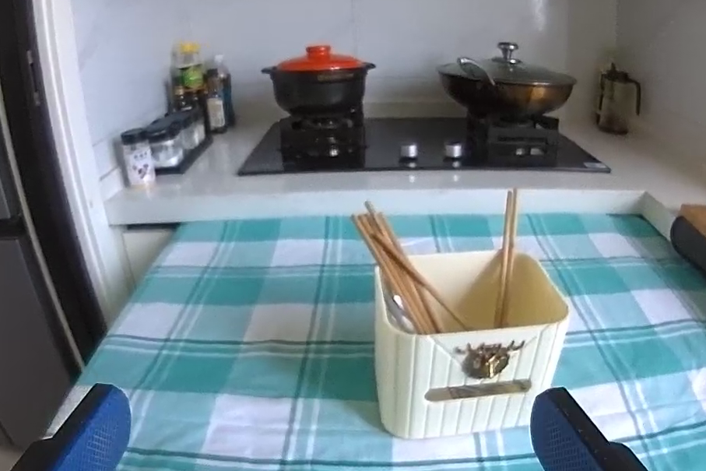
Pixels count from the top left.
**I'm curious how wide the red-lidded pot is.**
roughly 7.9 in

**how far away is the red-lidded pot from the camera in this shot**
roughly 37.8 in

